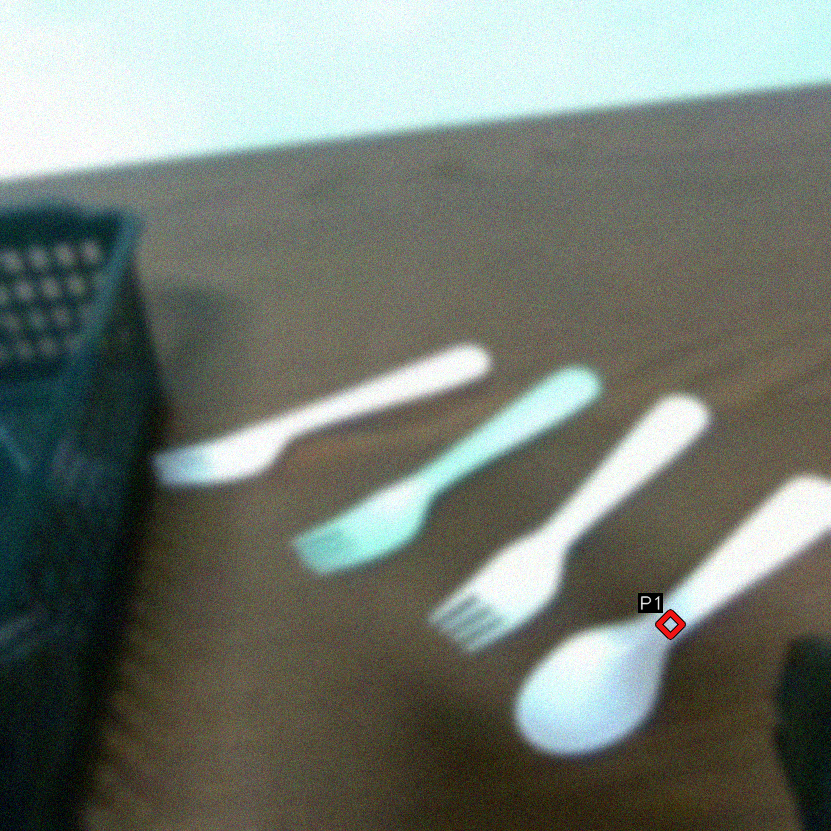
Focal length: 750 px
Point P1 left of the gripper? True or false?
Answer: false
